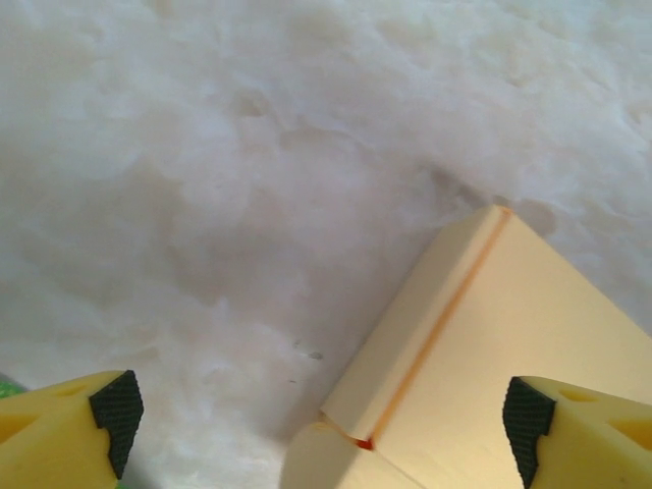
Estimate depth: the box seen at (510, 337). I'd estimate 14.3 cm.
Estimate depth: the point at (540, 426). I'd estimate 8.0 cm.
Estimate depth: the point at (262, 195). I'd estimate 17.0 cm.
Estimate depth: the point at (586, 237). I'd estimate 21.5 cm.
Estimate depth: the point at (411, 141). I'd estimate 19.3 cm.
Estimate depth: the point at (513, 153). I'd estimate 20.9 cm.
Give me the depth of the point at (433, 279). The depth is 15.3 cm.
Find the distance between the point at (209, 178) and the camera. Estimated at 16.5 cm.
